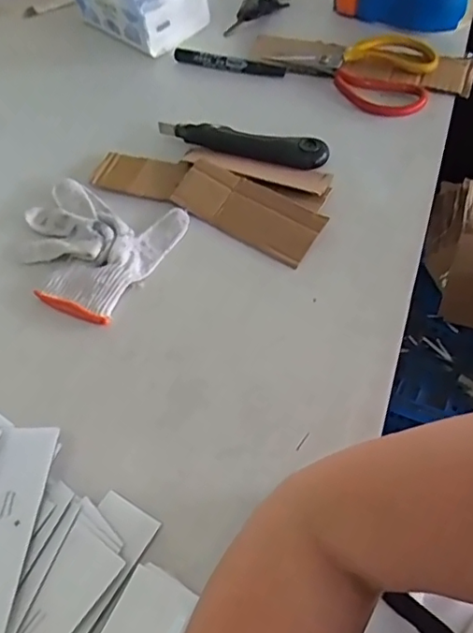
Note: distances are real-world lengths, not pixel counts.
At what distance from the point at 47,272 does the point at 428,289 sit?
614 millimetres

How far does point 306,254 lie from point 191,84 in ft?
0.935

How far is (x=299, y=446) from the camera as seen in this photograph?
1.332 feet

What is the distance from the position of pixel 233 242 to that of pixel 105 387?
17.0cm

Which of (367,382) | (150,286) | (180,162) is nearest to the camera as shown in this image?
(367,382)

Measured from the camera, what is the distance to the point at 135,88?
67.1 cm

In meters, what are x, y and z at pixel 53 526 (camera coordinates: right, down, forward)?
(-0.115, 0.132, 0.369)

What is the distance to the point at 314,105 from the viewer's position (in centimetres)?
60.2

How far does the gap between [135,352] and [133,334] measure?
0.055 feet

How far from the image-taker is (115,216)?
0.532 meters

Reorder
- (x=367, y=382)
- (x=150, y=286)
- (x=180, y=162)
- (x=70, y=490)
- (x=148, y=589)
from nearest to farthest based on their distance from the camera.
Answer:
(x=148, y=589)
(x=70, y=490)
(x=367, y=382)
(x=150, y=286)
(x=180, y=162)

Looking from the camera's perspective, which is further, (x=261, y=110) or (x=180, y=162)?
(x=261, y=110)

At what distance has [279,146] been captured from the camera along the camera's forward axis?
561 millimetres

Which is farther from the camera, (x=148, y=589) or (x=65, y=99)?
(x=65, y=99)

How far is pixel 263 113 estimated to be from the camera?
2.045 feet

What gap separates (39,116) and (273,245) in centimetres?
36.0

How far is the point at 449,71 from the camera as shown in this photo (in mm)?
609

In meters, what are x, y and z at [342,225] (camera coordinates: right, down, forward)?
(0.091, -0.078, 0.498)

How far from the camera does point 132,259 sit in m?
0.501

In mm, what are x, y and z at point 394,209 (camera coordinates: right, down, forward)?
(137, -92, 499)

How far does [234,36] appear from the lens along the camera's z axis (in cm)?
67.2

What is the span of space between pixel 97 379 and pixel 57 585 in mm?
149

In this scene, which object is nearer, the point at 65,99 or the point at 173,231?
the point at 173,231
